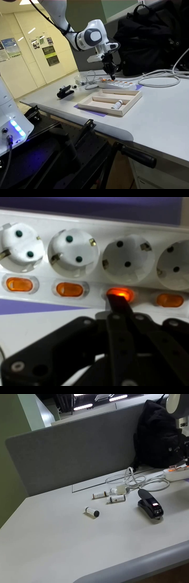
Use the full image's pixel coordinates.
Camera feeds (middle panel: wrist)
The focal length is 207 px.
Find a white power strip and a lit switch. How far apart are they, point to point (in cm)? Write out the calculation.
White power strip: pixel (44, 275), depth ≈ 16.7 cm
Lit switch: pixel (127, 293), depth ≈ 17.2 cm
Offset in the image plane ≈ 6.9 cm
Depth offset = 17.2 - 16.7 = 0.5 cm
Distance = sqrt(offset in the image plane^2 + depth offset^2) = sqrt(6.9^2 + 0.5^2) = 6.9 cm
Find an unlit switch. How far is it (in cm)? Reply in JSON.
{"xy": [170, 300], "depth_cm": 17.2}
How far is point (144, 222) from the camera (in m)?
0.161
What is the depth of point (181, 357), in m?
0.085
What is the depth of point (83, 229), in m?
0.151
